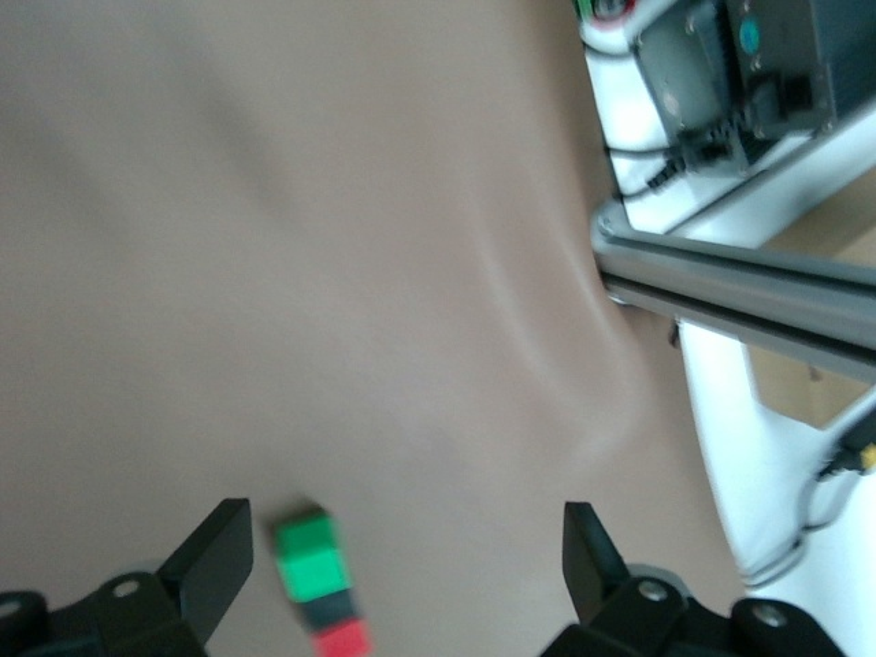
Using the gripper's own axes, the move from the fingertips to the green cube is 7 cm to the left, 10 cm down and 17 cm forward.
